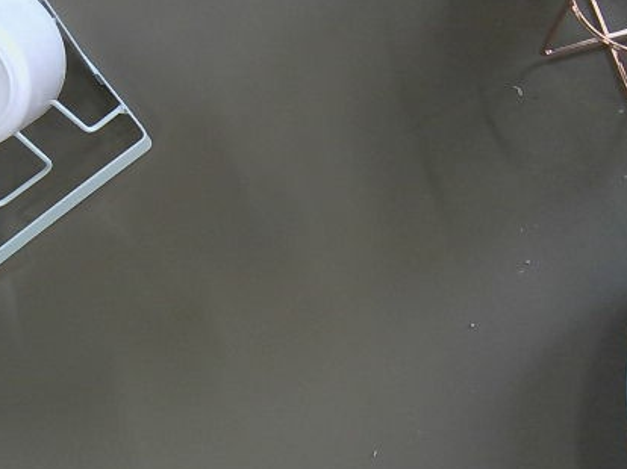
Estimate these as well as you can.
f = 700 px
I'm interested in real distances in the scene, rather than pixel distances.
the spot at (300, 386) to the spot at (134, 226) straight line ... 5.5 inches
the spot at (131, 152) → the spot at (547, 309) length ... 10.4 inches
line length the spot at (488, 159) to the spot at (549, 350) ... 4.6 inches
depth of the spot at (547, 309) ... 16.0 inches
depth to the spot at (488, 159) ... 16.9 inches
the spot at (131, 152) depth (from camera) ... 17.0 inches
